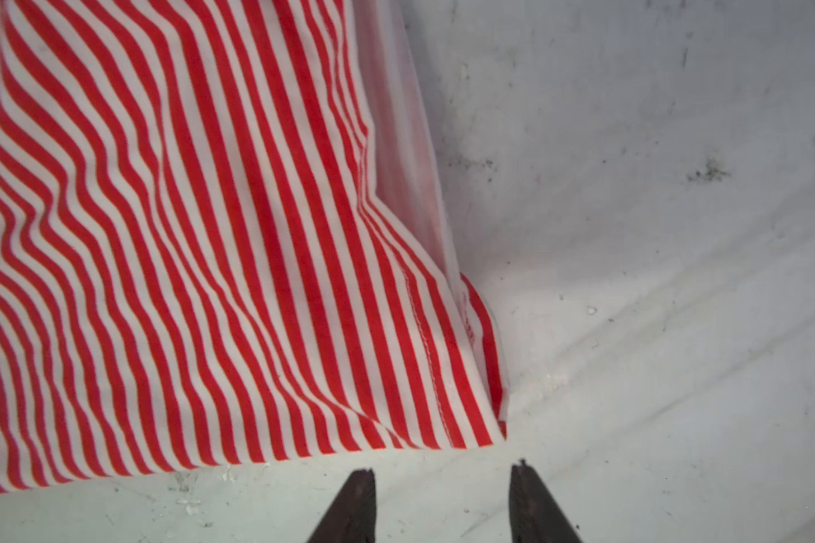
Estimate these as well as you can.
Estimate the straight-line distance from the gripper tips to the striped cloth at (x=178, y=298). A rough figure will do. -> The fingertips are 125 mm from the striped cloth at (x=178, y=298).
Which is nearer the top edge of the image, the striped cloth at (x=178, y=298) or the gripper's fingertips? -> The striped cloth at (x=178, y=298) is nearer the top of the image than the gripper's fingertips.
